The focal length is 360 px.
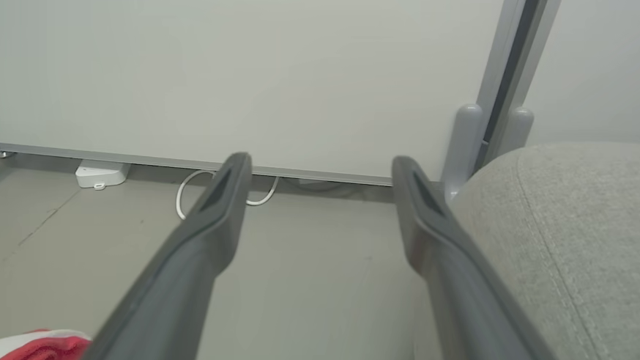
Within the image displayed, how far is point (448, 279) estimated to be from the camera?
0.235 ft

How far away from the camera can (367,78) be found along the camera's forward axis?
56.6cm

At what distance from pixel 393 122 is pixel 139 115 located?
1.531 ft

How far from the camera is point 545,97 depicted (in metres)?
0.55

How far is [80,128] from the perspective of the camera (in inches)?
27.35

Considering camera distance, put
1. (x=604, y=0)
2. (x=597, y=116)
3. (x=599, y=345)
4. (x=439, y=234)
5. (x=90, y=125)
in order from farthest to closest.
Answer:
(x=90, y=125) > (x=597, y=116) > (x=604, y=0) > (x=599, y=345) > (x=439, y=234)

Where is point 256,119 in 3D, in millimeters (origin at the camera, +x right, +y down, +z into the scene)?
(-114, -109, 638)

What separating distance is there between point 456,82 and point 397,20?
0.14 m

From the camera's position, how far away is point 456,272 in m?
0.07

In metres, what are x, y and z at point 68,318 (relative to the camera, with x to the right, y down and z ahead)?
(-0.367, 0.202, 0.534)

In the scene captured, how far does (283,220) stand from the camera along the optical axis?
2.319ft

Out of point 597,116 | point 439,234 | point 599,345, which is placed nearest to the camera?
point 439,234

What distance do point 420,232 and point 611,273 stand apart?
170 millimetres

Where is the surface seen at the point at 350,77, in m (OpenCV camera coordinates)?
(0.049, -0.167, 0.567)

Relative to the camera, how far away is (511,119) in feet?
1.89

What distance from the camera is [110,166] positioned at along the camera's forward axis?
0.77 m

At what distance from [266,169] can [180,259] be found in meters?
0.64

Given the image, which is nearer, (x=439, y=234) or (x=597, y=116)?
(x=439, y=234)

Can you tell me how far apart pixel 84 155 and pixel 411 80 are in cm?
66.6

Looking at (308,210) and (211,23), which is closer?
(211,23)

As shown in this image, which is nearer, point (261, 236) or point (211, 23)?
point (211, 23)

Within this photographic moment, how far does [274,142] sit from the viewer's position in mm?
663

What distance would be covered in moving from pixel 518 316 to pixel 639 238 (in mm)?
195
